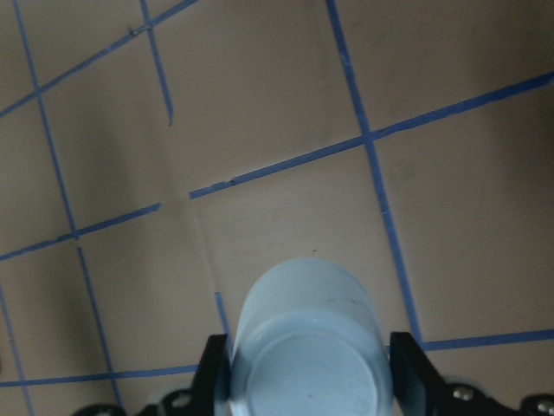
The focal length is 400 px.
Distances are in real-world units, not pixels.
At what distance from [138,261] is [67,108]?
0.863ft

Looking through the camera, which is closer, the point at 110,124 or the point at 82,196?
the point at 110,124

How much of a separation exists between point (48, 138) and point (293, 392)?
662 mm

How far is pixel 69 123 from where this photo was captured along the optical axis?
0.626 meters

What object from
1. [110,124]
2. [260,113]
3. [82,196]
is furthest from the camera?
[82,196]

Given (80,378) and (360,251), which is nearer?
(360,251)

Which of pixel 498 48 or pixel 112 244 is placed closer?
pixel 498 48

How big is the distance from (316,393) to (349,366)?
15 mm

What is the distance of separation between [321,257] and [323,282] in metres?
0.323

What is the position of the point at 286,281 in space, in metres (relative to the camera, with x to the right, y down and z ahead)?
(0.003, 0.030, 0.164)

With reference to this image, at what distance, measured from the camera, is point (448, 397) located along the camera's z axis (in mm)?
107

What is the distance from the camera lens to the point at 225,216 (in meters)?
0.529

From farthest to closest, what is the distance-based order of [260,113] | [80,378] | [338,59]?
1. [80,378]
2. [260,113]
3. [338,59]

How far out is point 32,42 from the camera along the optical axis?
2.096 ft

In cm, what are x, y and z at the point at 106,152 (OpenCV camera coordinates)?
(-25.8, -8.4, 60.1)

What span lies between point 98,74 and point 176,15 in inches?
6.19

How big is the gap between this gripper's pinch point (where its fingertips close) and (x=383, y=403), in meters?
0.036

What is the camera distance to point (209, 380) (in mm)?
119

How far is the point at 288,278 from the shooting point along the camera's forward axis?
167 millimetres

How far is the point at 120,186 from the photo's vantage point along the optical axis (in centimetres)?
59.8

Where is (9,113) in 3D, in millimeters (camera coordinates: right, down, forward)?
(-461, -161, 684)

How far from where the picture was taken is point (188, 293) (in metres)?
0.570

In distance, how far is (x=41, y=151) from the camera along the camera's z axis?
66.0 cm

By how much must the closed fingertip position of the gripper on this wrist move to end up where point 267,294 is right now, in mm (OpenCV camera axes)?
(-16, -23, 0)

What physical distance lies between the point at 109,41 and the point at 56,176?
23.5 centimetres

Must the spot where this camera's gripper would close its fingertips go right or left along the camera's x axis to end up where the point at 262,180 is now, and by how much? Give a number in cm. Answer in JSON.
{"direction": "left", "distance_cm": 3.2}

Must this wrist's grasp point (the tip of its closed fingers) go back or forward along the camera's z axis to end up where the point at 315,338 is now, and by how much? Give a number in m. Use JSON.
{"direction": "back", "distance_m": 0.027}
